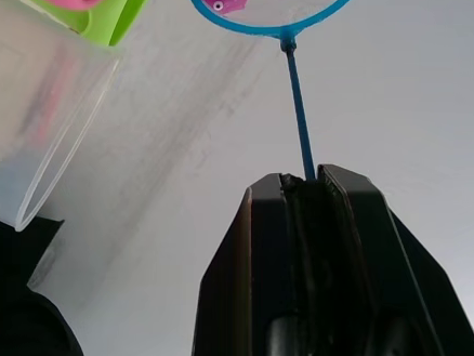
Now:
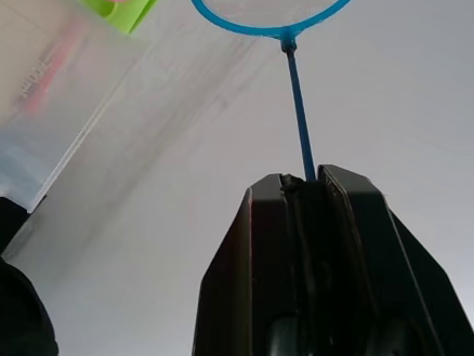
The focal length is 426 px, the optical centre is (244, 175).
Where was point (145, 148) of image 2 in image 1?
[156, 164]
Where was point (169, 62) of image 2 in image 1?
[170, 76]
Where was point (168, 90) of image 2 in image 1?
[172, 104]
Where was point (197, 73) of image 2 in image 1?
[199, 83]
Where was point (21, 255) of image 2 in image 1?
[45, 282]
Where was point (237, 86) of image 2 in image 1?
[240, 92]
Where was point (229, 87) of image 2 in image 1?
[233, 94]
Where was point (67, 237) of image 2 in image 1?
[88, 260]
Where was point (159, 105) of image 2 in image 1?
[165, 120]
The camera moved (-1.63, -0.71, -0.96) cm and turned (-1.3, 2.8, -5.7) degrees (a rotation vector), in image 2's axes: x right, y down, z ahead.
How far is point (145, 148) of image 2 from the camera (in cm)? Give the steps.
In image 1: (156, 164)
Lens distortion: small
With the camera's turn undone = (156, 164) rotated by (1.3, -2.8, 5.7) degrees = (136, 144)
Parallax in x = 136 − 145 = -9 px, too small to triangulate
Depth ≈ 88.0 cm
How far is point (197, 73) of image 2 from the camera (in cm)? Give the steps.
In image 1: (199, 83)
Lens distortion: small
With the camera's turn undone = (199, 83) rotated by (1.3, -2.8, 5.7) degrees = (188, 67)
Parallax in x = 188 − 197 = -9 px, too small to triangulate
Depth ≈ 81.8 cm
